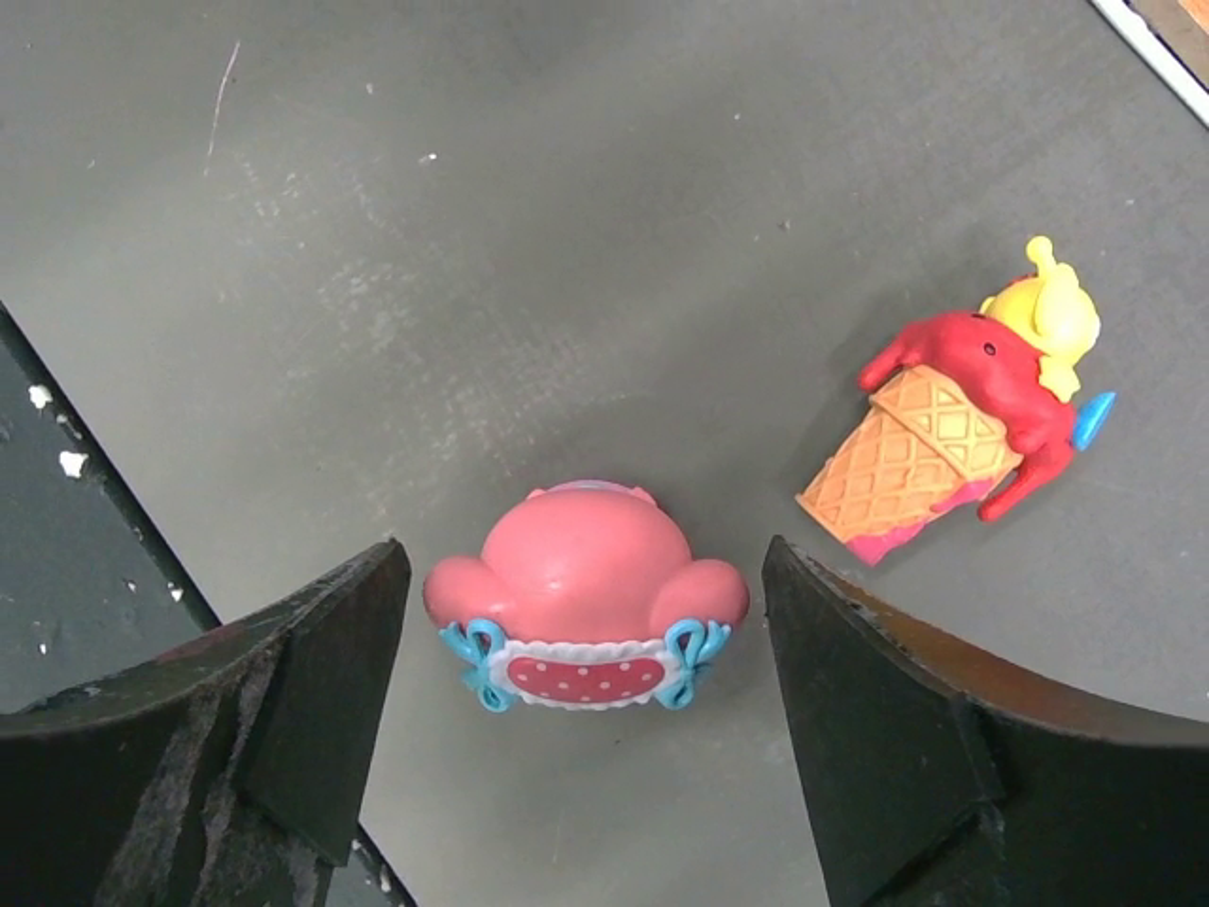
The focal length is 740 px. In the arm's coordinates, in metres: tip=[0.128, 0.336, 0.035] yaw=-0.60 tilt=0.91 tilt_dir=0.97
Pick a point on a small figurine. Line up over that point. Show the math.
Small figurine: pixel (586, 605)
Going straight down, the gripper lands at: (585, 560)
Offset right in the image: about 0.000 m
Offset up in the image: about -0.005 m
Image right, in the arm's axes = (cos(yaw), sin(yaw)) = (cos(-0.60), sin(-0.60)) = (0.825, -0.565)
Image up, in the arm's axes = (-sin(yaw), cos(yaw)) = (0.565, 0.825)
Move = offset right * image right + offset up * image up = 0.000 * (0.825, -0.565) + (-0.005) * (0.565, 0.825) = (-0.003, -0.004) m
New position = tip + move = (0.128, 0.336) + (-0.003, -0.004) = (0.125, 0.332) m
Distance to move = sqrt((-0.003)^2 + (-0.004)^2) = 0.005 m
Lined up already (within 0.02 m)? 0.005 < 0.02, so yes
